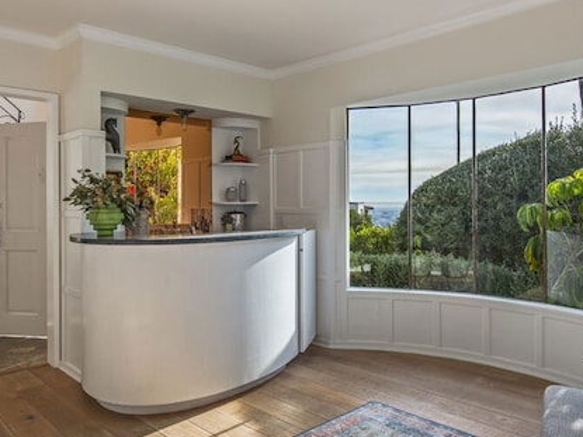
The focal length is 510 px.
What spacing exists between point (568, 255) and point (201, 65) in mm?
3519

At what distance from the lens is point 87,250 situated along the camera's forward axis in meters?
3.28

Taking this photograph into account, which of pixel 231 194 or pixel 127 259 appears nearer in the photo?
pixel 127 259

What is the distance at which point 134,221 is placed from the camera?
369 cm

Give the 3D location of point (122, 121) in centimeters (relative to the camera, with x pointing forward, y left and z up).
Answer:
(460, 155, 89)

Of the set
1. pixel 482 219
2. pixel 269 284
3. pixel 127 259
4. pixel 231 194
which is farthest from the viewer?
pixel 231 194

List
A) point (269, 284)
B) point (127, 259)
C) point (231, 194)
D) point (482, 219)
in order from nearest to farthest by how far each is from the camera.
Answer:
point (127, 259)
point (269, 284)
point (482, 219)
point (231, 194)

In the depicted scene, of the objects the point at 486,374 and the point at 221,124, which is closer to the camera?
the point at 486,374

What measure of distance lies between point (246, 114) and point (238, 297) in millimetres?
2296

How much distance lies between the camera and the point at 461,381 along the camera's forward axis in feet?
13.0

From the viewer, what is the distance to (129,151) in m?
7.16

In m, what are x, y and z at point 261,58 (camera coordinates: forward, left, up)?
(4.86, 0.29, 1.53)

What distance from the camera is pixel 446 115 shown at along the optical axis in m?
4.76

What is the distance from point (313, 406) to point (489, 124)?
9.41 ft

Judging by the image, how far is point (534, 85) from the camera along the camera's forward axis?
13.9ft

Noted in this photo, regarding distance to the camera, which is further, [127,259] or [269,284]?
[269,284]

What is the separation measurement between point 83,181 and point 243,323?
5.58 ft

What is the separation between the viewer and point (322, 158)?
493cm

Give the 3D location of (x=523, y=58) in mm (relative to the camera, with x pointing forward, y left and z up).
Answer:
(3740, -1658, 1150)

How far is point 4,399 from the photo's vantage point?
350 cm

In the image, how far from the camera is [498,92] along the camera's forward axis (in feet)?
14.6

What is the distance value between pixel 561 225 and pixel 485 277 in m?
0.76

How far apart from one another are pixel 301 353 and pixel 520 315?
187 centimetres
